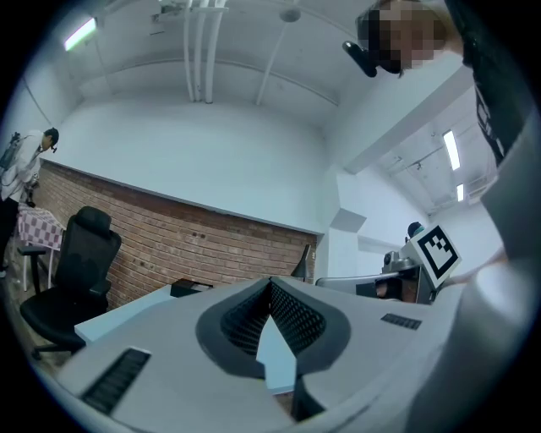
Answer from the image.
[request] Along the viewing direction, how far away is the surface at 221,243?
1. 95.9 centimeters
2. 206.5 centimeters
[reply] 1
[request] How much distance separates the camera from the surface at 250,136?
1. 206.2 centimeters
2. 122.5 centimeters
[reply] 2
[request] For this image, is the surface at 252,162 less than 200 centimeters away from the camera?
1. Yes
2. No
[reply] 1
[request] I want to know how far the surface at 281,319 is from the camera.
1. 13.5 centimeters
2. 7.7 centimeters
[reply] 2
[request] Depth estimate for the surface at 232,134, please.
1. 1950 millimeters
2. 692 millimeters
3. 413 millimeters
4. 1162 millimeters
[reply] 4
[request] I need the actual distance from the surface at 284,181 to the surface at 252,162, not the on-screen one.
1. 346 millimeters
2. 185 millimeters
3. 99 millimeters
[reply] 1
